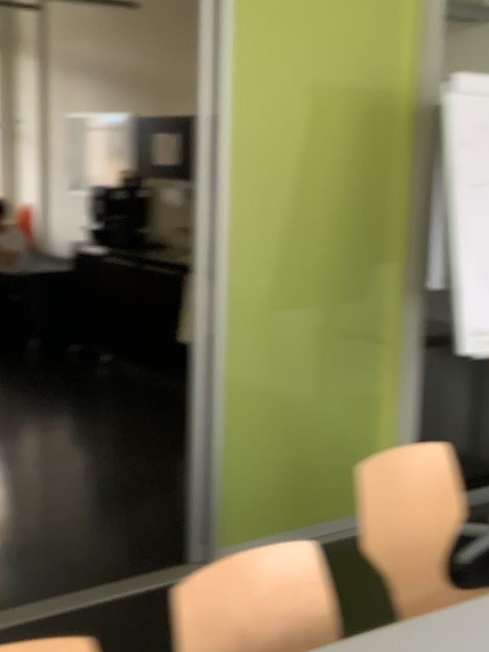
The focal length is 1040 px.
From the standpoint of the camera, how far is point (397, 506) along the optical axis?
2.86 metres

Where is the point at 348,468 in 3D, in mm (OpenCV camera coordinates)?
(454, 617, 4496)

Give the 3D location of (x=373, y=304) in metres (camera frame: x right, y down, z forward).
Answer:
(0.55, -0.09, 4.44)

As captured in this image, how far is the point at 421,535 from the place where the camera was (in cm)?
289

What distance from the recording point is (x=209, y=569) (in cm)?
205

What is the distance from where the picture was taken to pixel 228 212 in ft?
12.9

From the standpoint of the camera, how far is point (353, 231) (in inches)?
170

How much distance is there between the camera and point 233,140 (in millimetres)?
3892

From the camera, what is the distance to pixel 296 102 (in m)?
4.03

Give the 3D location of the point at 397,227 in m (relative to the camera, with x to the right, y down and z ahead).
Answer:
(0.65, -0.42, 4.43)

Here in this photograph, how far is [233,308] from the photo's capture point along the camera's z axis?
13.2ft

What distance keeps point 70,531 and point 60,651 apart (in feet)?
8.90

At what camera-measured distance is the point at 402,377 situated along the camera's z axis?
4601 millimetres
